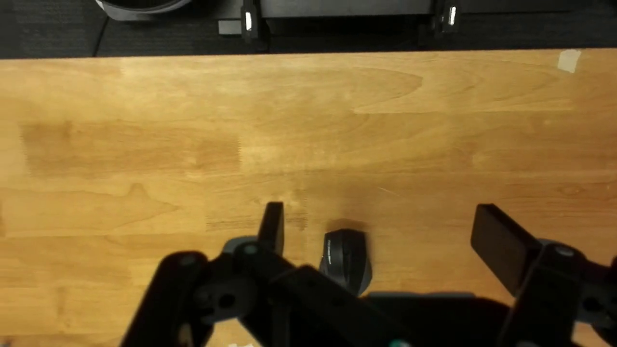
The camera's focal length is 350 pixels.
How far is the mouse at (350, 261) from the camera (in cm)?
48.3
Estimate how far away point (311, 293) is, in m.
0.087
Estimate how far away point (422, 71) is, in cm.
42.4
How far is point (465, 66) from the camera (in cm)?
42.3
